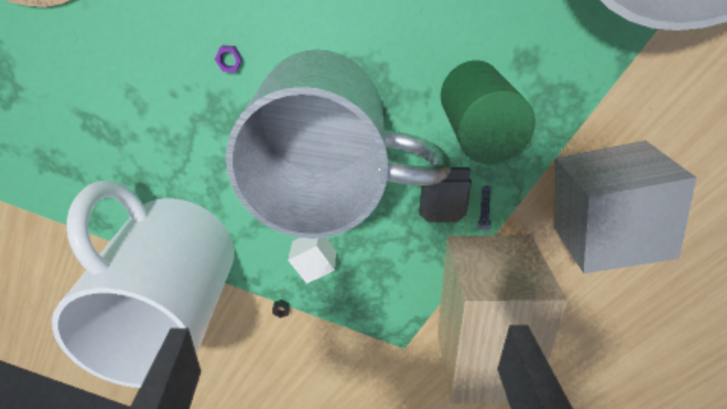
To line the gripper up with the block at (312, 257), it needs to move twenty-three millimetres left.
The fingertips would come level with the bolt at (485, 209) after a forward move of one hundred seventy-three millimetres.
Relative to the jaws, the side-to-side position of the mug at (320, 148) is seventeen millimetres left.
